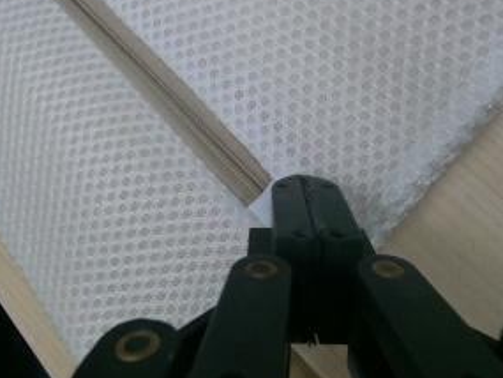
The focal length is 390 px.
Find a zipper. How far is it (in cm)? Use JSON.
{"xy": [161, 87], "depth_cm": 12.8}
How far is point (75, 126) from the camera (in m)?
0.14
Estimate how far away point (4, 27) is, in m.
0.15
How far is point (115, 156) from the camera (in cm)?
13.0
